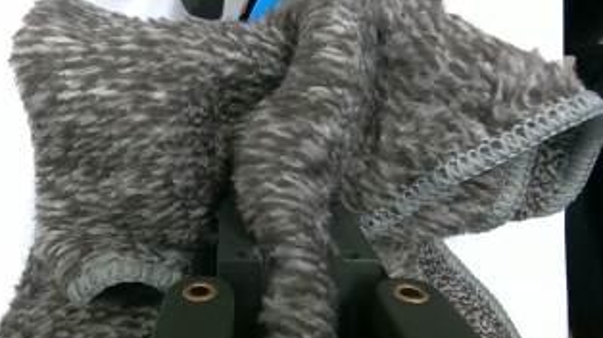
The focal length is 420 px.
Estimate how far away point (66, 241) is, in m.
0.092
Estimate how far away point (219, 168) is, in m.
0.100
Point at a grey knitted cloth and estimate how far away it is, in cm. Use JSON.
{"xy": [354, 100], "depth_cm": 8.8}
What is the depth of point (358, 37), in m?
0.086
